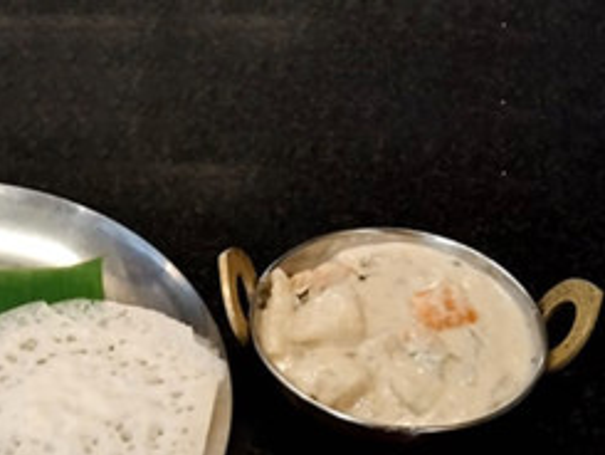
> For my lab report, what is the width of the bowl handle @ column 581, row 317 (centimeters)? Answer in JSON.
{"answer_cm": 2.3}
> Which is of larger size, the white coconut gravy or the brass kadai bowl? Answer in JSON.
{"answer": "brass kadai bowl"}
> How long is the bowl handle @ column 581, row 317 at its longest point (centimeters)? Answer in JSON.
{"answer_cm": 3.9}
